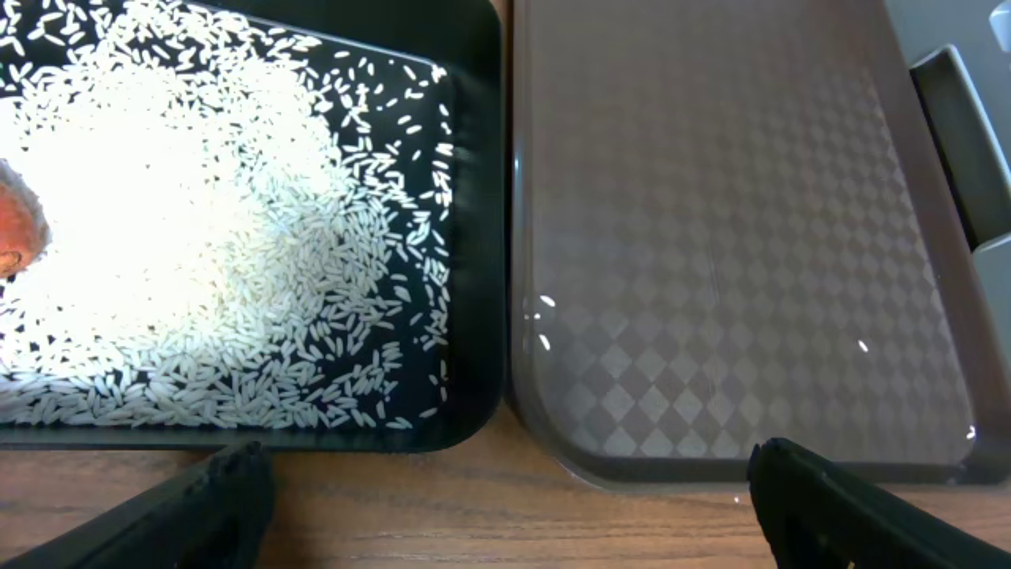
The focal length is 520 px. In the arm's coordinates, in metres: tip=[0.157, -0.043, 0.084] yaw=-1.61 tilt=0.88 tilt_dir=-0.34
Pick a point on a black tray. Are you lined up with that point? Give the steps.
Black tray: at (447, 32)
Spot straight below the gripper: (410, 474)
Offset right in the image: about -0.002 m
Offset up in the image: about 0.187 m
Image right, in the arm's axes = (cos(yaw), sin(yaw)) = (cos(-1.61), sin(-1.61)) = (-0.039, -0.999)
Image up, in the arm's axes = (-sin(yaw), cos(yaw)) = (0.999, -0.039)
Move = offset right * image right + offset up * image up = -0.002 * (-0.039, -0.999) + 0.187 * (0.999, -0.039) = (0.187, -0.005) m
New position = tip + move = (0.157, -0.043) + (0.187, -0.005) = (0.344, -0.048) m
Length of the move = sqrt(0.187^2 + (-0.005)^2) = 0.187 m
Lined up (within 0.02 m)? 0.187 >= 0.02, so no
